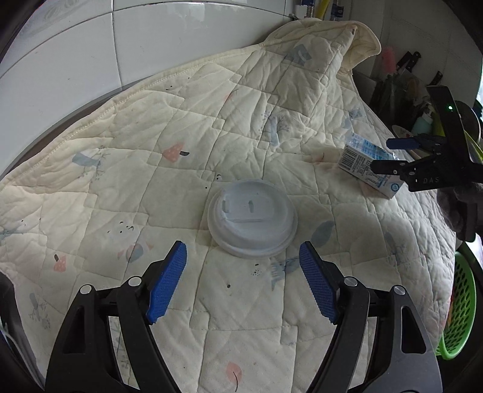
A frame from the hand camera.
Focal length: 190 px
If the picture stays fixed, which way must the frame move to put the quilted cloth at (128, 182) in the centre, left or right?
Left.
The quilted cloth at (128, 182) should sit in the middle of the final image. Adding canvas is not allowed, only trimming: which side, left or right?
Right.
